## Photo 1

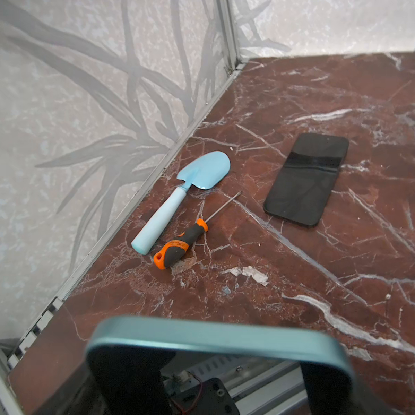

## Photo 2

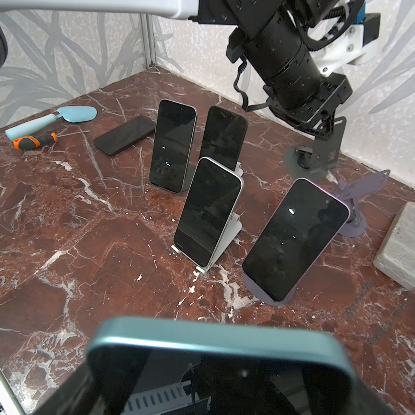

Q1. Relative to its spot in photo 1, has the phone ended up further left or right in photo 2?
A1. left

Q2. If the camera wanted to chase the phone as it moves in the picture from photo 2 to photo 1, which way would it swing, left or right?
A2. right

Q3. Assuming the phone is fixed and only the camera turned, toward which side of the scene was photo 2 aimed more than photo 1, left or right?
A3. right

